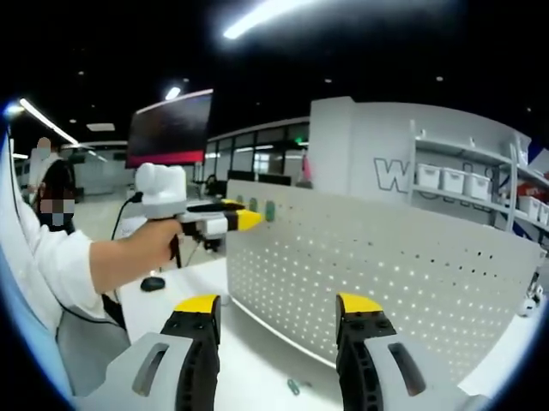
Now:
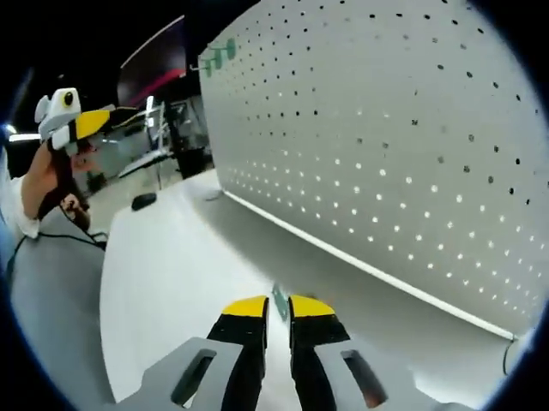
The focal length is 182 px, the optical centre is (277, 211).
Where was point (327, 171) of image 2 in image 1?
[323, 326]
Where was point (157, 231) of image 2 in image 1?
hidden
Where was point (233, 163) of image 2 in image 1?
[250, 290]
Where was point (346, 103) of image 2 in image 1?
hidden
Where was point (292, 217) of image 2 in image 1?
[293, 337]
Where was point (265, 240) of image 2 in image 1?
[275, 349]
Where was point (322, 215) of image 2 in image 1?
[315, 342]
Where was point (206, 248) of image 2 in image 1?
[234, 353]
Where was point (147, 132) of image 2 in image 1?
hidden
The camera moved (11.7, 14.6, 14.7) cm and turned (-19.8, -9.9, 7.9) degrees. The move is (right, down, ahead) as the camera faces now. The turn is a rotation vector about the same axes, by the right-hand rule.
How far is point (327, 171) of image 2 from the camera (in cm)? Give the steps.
In image 1: (323, 326)
Lens distortion: too large to triangulate
Depth by eye ≈ 19.4 cm
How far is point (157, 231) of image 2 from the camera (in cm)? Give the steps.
In image 1: hidden, so can't triangulate
Depth by eye ≈ 33.2 cm
